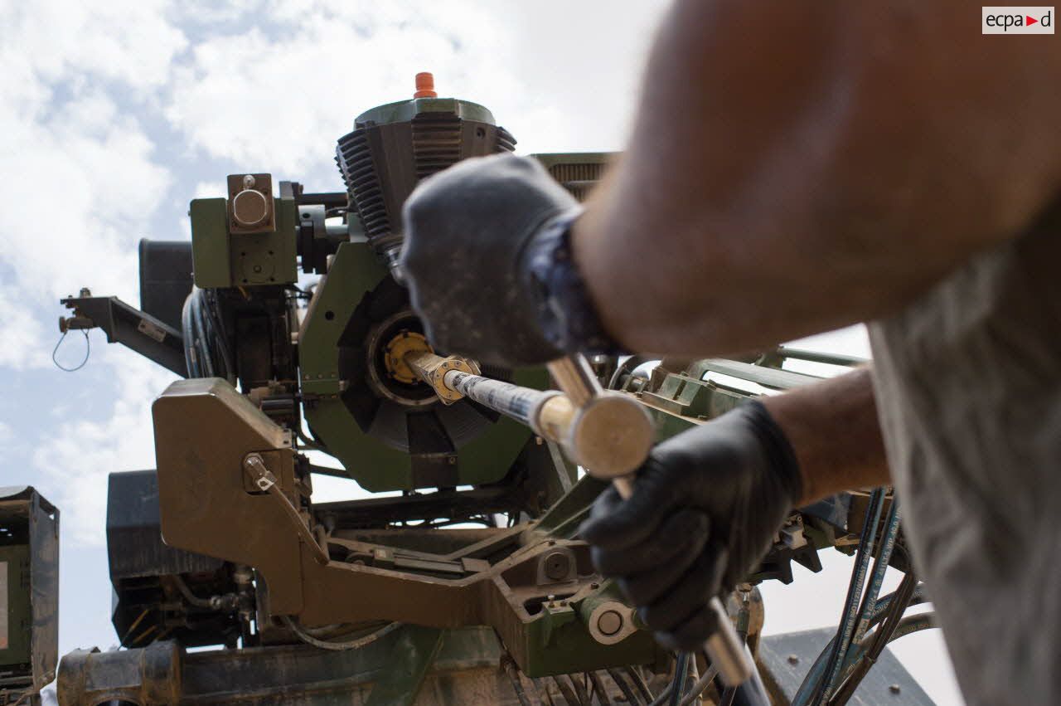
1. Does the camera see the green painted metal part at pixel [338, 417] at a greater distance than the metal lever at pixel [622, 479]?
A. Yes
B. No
A.
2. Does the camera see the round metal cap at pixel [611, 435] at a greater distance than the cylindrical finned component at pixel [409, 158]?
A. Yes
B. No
B.
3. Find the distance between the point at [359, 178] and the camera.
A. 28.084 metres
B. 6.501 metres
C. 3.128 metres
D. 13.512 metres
C.
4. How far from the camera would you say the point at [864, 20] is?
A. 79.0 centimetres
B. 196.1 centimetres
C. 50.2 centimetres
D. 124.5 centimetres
D.
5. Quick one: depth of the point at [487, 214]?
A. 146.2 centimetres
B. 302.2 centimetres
A.
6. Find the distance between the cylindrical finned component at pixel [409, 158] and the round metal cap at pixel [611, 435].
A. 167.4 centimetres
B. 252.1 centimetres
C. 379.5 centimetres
A.
